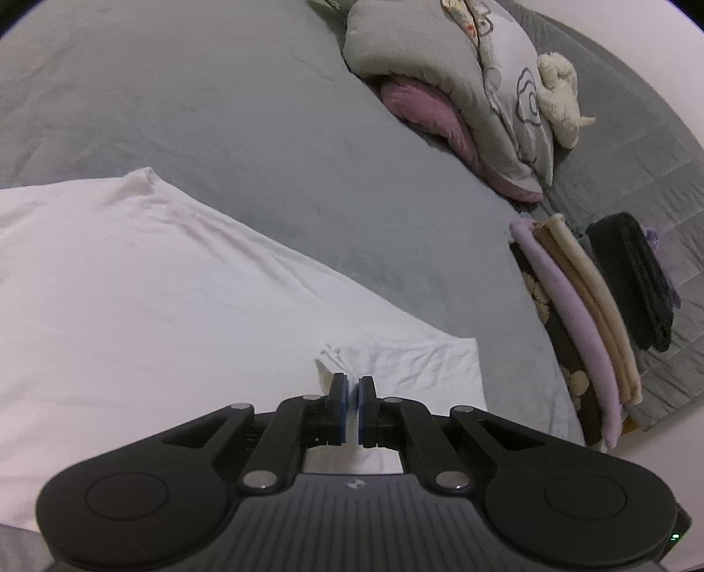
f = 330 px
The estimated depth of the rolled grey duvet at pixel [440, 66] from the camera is 17.6 inches.
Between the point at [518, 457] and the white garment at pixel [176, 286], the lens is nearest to the point at [518, 457].
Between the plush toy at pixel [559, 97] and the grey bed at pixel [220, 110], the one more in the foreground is the grey bed.
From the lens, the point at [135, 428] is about 4.5 inches away.
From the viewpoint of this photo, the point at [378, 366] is 8.6 inches away.
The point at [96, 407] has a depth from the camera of 4.2 inches.
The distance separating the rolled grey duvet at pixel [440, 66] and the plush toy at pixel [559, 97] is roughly 15.7 inches.
